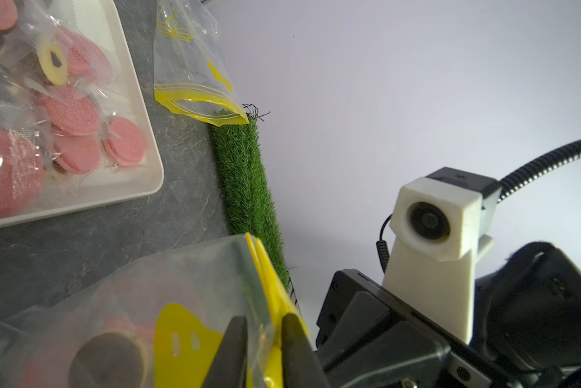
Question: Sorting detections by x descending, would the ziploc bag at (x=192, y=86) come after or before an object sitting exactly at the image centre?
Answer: after

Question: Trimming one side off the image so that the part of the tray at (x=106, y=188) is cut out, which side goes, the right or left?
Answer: left

